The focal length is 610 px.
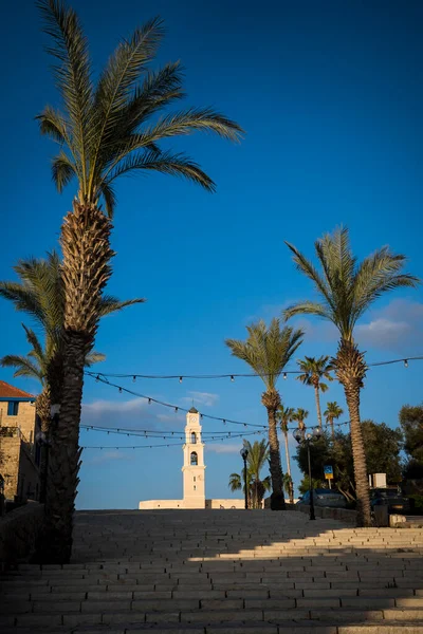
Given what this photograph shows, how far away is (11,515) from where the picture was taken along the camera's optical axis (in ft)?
43.6

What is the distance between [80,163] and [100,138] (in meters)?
0.82

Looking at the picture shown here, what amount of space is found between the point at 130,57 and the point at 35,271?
38.1 ft

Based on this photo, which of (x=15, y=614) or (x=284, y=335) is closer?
(x=15, y=614)

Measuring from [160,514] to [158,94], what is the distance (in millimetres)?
18111

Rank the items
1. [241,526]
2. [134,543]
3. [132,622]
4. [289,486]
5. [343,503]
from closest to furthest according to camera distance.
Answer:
1. [132,622]
2. [134,543]
3. [241,526]
4. [343,503]
5. [289,486]

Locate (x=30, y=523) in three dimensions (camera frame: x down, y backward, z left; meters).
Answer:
(5.04, -14.79, 4.42)

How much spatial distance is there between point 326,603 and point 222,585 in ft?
6.02

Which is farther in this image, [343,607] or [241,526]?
[241,526]

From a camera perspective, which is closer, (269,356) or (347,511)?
(347,511)

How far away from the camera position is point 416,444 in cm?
4247

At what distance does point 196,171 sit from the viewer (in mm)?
15469

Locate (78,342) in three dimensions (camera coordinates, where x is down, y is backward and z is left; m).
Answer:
(0.57, -13.30, 2.91)

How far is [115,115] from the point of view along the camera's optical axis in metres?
13.9

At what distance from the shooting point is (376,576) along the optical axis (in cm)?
1043

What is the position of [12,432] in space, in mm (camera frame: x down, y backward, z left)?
(6288, -32969, 10824)

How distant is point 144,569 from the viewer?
1117cm

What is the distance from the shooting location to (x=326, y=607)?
8.70m

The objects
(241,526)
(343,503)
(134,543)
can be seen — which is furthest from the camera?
(343,503)

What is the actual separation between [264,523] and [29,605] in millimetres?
12858

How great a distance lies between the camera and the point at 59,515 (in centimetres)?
1218

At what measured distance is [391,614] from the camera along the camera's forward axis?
815 cm

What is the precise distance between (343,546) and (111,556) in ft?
17.7
